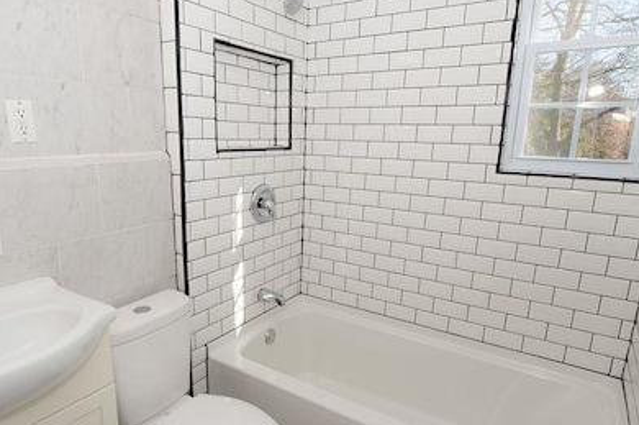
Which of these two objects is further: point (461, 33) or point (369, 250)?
point (369, 250)

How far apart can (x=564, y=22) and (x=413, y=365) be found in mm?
1646

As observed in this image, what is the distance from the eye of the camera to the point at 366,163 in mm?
2200

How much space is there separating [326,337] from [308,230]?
63 cm

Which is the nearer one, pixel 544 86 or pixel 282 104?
pixel 544 86

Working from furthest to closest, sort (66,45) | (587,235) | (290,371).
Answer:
(290,371) > (587,235) > (66,45)

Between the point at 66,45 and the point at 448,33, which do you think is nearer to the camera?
the point at 66,45

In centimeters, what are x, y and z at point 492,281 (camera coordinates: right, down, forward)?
(79, 33, 196)

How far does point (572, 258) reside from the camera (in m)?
1.80

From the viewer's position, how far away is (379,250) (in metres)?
2.23

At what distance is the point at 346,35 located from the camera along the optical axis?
2.17 metres

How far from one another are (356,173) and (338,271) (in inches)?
22.7

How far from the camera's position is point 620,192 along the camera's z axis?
5.55ft

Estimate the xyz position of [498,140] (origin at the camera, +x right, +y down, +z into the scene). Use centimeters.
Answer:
(77, -31, 188)

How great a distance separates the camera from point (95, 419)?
1.10 m

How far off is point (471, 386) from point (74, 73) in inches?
82.8

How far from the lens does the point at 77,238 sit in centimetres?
136

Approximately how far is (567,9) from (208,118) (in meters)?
1.51

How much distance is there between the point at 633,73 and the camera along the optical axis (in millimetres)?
1684

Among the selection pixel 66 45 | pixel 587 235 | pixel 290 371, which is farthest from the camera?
pixel 290 371

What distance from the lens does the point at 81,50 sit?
134 centimetres

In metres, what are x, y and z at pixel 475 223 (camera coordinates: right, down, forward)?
(0.72, 0.06, 1.97)

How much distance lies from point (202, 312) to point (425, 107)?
1410mm
